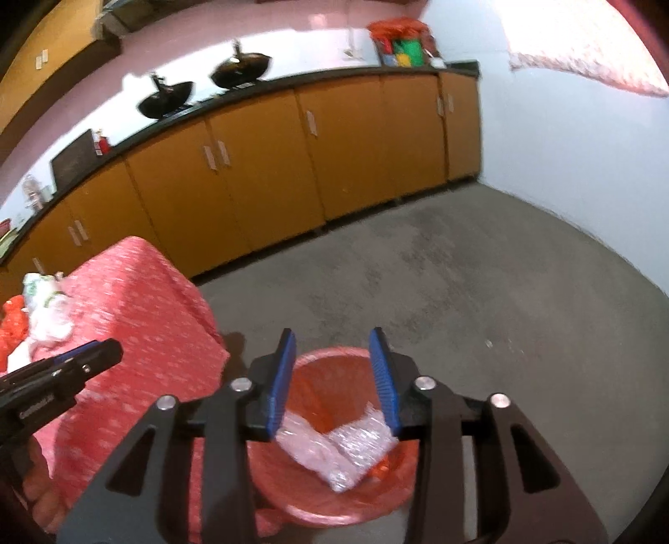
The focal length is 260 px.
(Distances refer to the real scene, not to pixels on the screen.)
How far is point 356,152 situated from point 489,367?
102.7 centimetres

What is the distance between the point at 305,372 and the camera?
0.407 metres

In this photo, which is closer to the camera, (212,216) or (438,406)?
(438,406)

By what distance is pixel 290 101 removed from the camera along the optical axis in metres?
0.873

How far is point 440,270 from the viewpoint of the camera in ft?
2.995

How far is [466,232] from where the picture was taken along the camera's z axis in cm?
107.1

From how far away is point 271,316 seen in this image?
903 millimetres

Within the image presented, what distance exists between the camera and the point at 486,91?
1078 mm

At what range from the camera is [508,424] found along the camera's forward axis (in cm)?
5.4

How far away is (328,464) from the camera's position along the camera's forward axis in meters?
0.313

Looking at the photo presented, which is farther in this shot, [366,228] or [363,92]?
[366,228]

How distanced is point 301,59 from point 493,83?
1.198m

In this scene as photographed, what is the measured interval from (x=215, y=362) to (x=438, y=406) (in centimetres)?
62.9

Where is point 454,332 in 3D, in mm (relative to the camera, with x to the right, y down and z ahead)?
(360, 174, 692)

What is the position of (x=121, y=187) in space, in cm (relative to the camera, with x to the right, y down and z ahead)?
(-87.6, -35.6, 74.7)

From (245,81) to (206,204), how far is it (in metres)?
0.646

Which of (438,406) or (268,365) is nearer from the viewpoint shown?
(438,406)
